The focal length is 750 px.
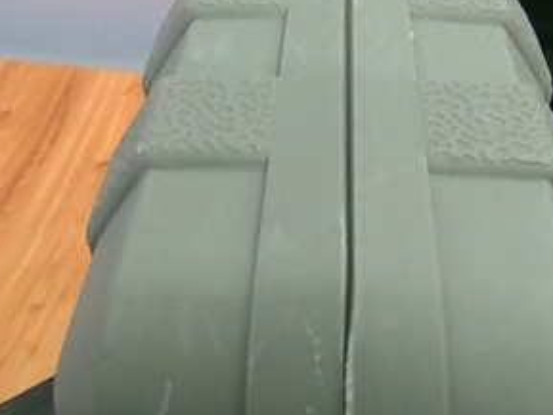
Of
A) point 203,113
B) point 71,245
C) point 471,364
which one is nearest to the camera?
point 471,364

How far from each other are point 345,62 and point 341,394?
43 mm

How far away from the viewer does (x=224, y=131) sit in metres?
0.081

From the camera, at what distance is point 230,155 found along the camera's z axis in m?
0.078

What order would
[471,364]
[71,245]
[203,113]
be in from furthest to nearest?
[71,245] → [203,113] → [471,364]

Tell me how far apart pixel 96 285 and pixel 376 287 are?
0.027m

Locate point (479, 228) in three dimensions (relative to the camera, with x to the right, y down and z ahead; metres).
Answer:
(0.020, 0.002, 0.071)

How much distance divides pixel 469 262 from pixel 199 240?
0.083 ft

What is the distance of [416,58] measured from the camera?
3.50 inches

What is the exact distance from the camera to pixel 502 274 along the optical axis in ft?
0.222

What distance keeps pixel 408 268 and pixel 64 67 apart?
0.772m

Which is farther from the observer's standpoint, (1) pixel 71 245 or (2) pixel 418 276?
(1) pixel 71 245

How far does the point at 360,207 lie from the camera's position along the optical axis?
72mm

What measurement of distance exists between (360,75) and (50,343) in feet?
1.653

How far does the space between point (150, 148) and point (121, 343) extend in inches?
0.91

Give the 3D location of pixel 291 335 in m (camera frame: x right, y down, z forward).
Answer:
(0.001, 0.011, 0.064)

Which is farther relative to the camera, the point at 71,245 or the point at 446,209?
the point at 71,245

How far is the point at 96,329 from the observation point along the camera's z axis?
0.225 ft

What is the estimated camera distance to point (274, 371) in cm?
6.2

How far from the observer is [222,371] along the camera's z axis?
63mm

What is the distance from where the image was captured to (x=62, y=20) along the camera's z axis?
0.828 meters

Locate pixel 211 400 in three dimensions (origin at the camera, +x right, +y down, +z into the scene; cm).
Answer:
(-0.5, 1.6, 6.2)

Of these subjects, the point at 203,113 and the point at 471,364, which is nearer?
the point at 471,364
